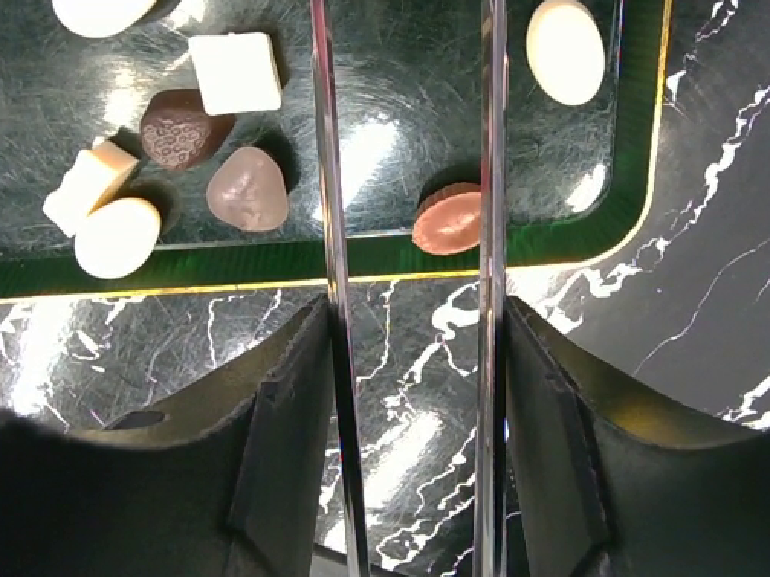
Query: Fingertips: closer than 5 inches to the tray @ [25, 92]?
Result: no
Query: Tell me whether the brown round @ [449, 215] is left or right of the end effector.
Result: right
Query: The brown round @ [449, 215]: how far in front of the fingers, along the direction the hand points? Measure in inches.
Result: 2.9 inches
